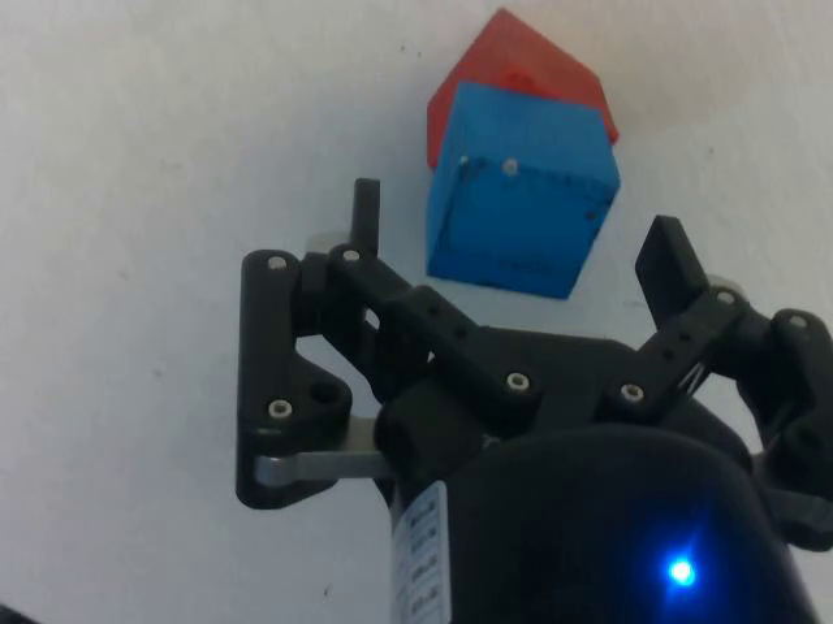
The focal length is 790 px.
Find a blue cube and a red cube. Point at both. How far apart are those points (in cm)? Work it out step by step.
Blue cube: pixel (525, 187), depth: about 23.4 cm
Red cube: pixel (510, 57), depth: about 26.6 cm
Gap in the image plane: about 4.9 cm
Depth gap = 26.6 - 23.4 = 3.2 cm
Straight-line distance = sqrt(gap in the image plane^2 + depth gap^2) = sqrt(4.9^2 + 3.2^2) = 5.9 cm
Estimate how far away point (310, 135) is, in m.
0.34
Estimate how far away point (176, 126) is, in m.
0.33
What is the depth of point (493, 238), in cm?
24.8
